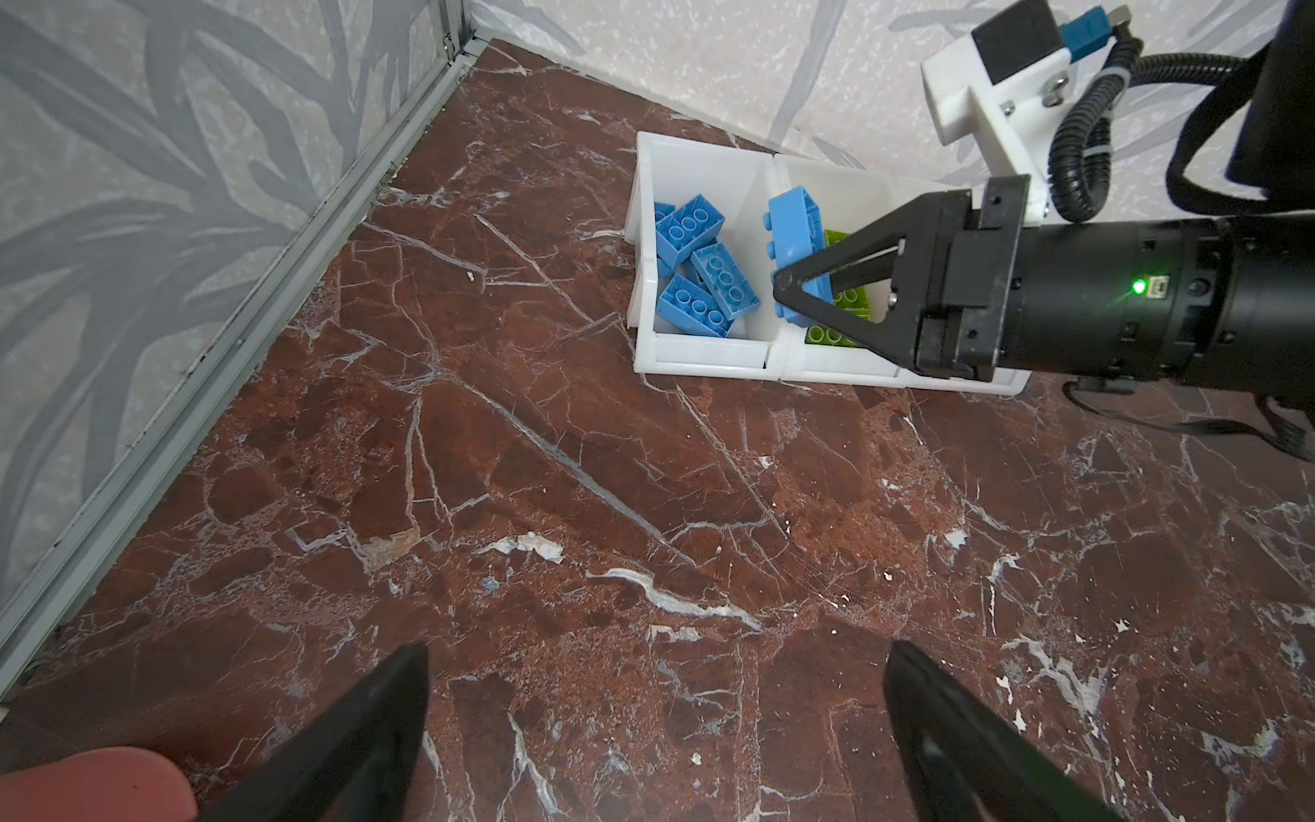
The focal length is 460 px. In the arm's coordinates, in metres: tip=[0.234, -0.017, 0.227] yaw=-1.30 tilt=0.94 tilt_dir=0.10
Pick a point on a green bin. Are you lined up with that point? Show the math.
Green bin: pixel (840, 370)
Spot straight below the gripper: (571, 660)
Gap right in the image ≈ 0.202 m
Gap up in the image ≈ 0.198 m
Image right, in the arm's axes = (cos(yaw), sin(yaw)) = (cos(-1.30), sin(-1.30)) = (0.267, -0.964)
Image up, in the arm's axes = (-sin(yaw), cos(yaw)) = (0.964, 0.267)
Move = gap right × image right + gap up × image up = 0.202 × (0.267, -0.964) + 0.198 × (0.964, 0.267) = (0.245, -0.142) m
Goal = tip + move = (0.234, -0.017) + (0.245, -0.142) = (0.479, -0.159) m
Distance to move = √(0.245² + (-0.142)²) = 0.283 m
Lined up (within 0.02 m)? 0.283 ≥ 0.02, so no
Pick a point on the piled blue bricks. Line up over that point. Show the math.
Piled blue bricks: pixel (694, 275)
Spot straight below the gripper: (571, 660)
Gap right in the image ≈ 0.084 m
Gap up in the image ≈ 0.280 m
Image right, in the arm's axes = (cos(yaw), sin(yaw)) = (cos(-1.30), sin(-1.30)) = (0.267, -0.964)
Image up, in the arm's axes = (-sin(yaw), cos(yaw)) = (0.964, 0.267)
Move = gap right × image right + gap up × image up = 0.084 × (0.267, -0.964) + 0.280 × (0.964, 0.267) = (0.292, -0.006) m
Goal = tip + move = (0.234, -0.017) + (0.292, -0.006) = (0.526, -0.023) m
Distance to move = √(0.292² + (-0.006)²) = 0.292 m
Already lined up (within 0.02 m)? 0.292 ≥ 0.02, so no
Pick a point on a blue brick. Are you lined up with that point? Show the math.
Blue brick: pixel (795, 235)
Spot straight below the gripper: (571, 660)
Gap right in the image ≈ 0.093 m
Gap up in the image ≈ 0.191 m
Image right, in the arm's axes = (cos(yaw), sin(yaw)) = (cos(-1.30), sin(-1.30)) = (0.267, -0.964)
Image up, in the arm's axes = (-sin(yaw), cos(yaw)) = (0.964, 0.267)
Move = gap right × image right + gap up × image up = 0.093 × (0.267, -0.964) + 0.191 × (0.964, 0.267) = (0.209, -0.039) m
Goal = tip + move = (0.234, -0.017) + (0.209, -0.039) = (0.443, -0.056) m
Distance to move = √(0.209² + (-0.039)²) = 0.213 m
Lined up (within 0.02 m)? 0.213 ≥ 0.02, so no
